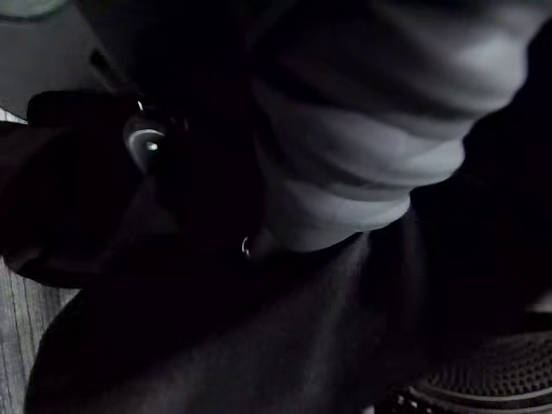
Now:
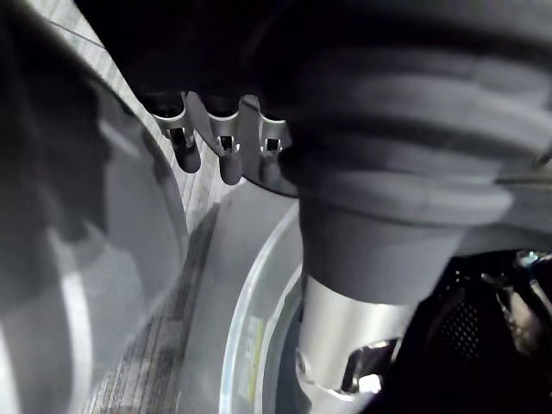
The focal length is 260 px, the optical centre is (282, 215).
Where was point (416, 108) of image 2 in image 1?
moved
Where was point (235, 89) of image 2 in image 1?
moved
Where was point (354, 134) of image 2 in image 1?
on the gripper
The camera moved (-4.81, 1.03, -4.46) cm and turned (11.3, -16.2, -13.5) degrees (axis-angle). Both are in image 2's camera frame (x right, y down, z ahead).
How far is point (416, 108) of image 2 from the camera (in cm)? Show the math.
Same point in image 1: it moved, so can't triangulate
Estimated depth: about 4.5 cm
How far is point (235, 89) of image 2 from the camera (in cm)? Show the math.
Same point in image 1: it moved, so can't triangulate
Estimated depth: about 8.6 cm
